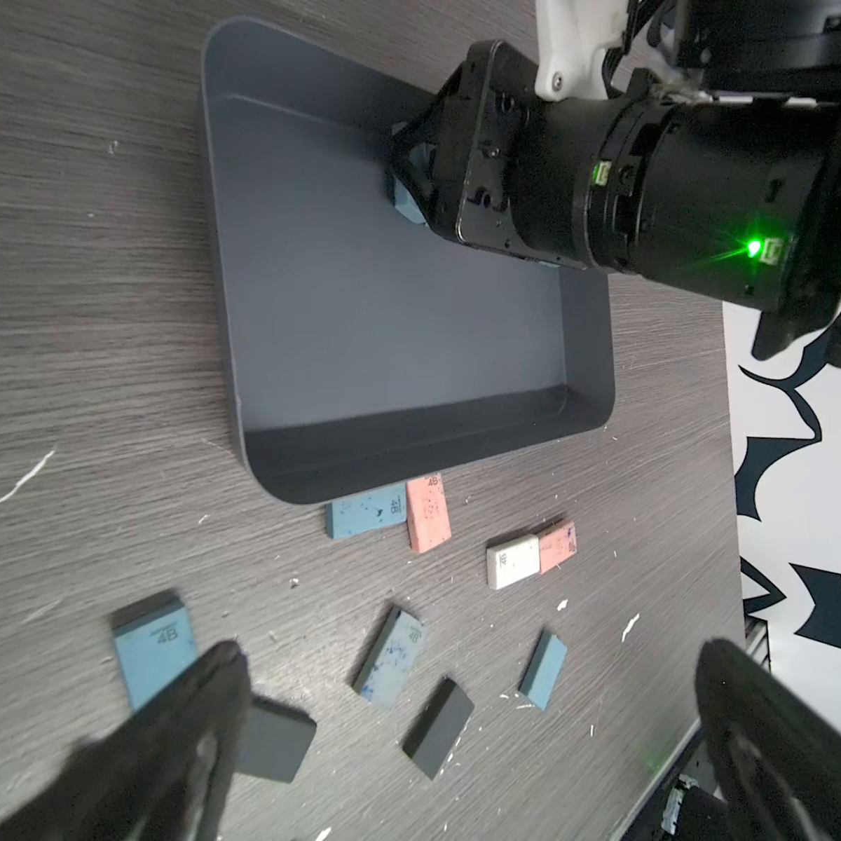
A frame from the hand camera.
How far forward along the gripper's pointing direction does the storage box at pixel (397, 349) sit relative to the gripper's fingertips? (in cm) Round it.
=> The storage box at pixel (397, 349) is 20 cm ahead.
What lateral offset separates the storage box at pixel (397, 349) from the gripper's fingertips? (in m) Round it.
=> Something like 0.04 m to the left.
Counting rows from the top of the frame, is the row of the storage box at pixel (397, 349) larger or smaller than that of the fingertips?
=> The row number is smaller for the storage box at pixel (397, 349).
